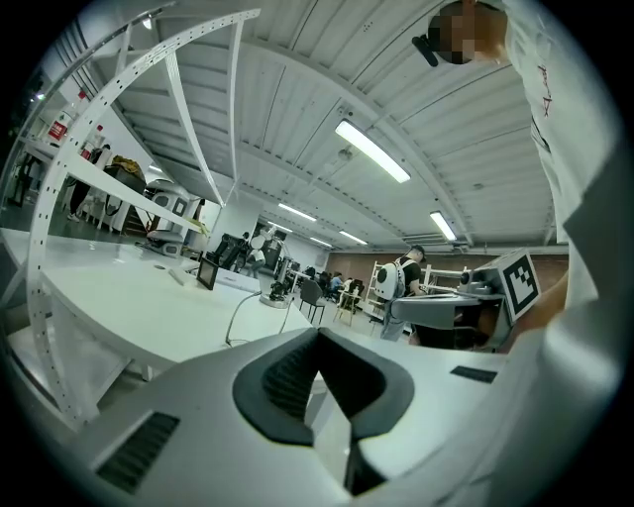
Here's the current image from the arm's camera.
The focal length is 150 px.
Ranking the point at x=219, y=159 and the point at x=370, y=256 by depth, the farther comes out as the point at x=370, y=256.
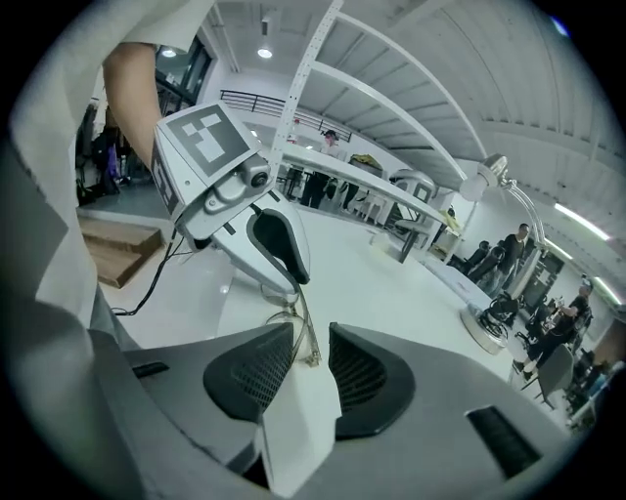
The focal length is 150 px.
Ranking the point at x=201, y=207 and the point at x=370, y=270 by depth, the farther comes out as the point at x=370, y=270.
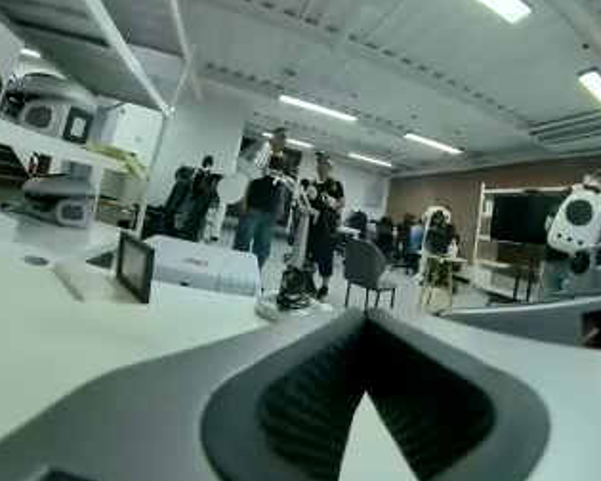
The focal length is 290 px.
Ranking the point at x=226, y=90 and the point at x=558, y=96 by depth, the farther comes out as the point at x=226, y=90.
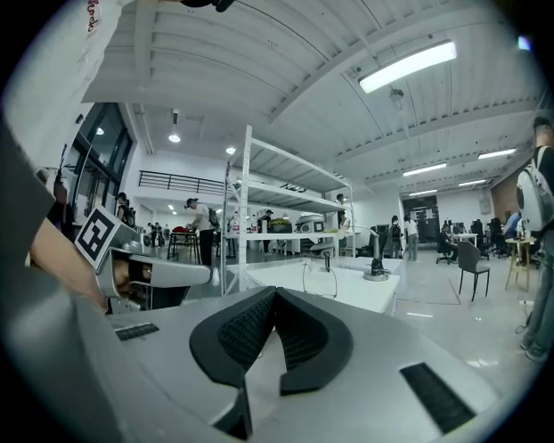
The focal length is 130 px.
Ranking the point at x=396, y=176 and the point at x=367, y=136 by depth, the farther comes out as the point at x=396, y=176.
